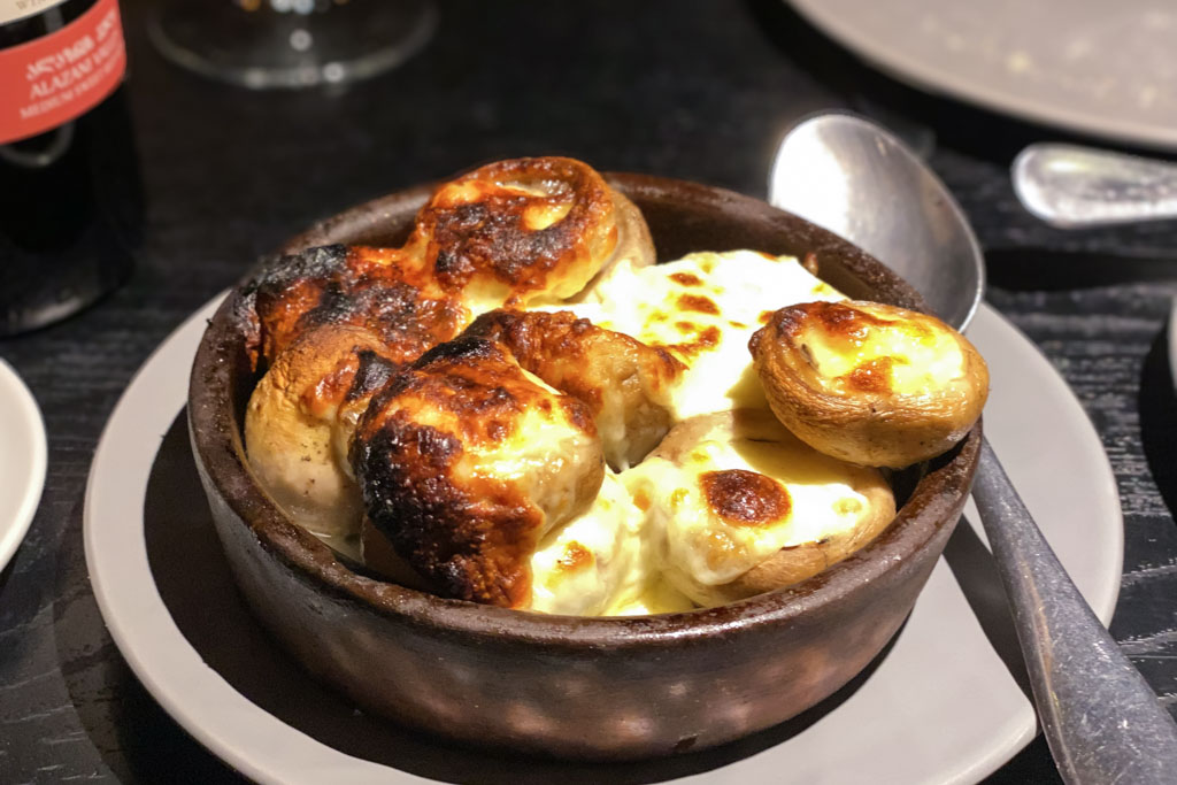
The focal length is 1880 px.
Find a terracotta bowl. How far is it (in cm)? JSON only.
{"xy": [553, 651], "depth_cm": 32.8}
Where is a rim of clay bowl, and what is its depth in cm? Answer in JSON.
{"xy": [553, 626], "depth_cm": 32.9}
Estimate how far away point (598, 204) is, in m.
0.39
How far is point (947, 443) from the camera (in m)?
0.36
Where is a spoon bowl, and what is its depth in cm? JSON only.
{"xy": [868, 182], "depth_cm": 49.9}
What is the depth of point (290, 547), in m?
0.34
